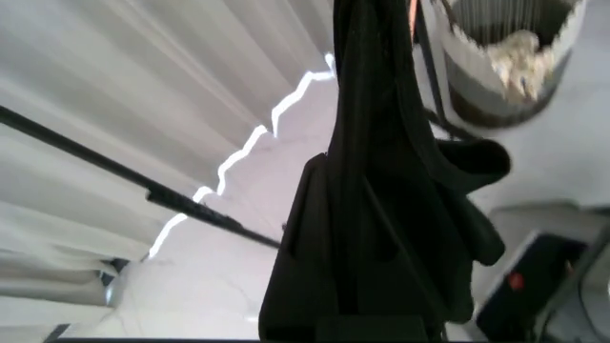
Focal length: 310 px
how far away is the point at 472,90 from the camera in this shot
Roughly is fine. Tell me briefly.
Somewhere near 93 centimetres.

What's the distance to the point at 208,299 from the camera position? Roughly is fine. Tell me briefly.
Maybe 135 centimetres.

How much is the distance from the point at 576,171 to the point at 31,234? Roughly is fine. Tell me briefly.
Close to 190 centimetres.

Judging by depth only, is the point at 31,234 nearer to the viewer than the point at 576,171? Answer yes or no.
No

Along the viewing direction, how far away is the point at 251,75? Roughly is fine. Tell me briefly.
Roughly 141 centimetres.

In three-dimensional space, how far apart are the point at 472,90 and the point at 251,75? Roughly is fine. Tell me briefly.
Somewhere around 91 centimetres.

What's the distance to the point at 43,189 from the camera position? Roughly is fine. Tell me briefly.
115 centimetres, roughly.

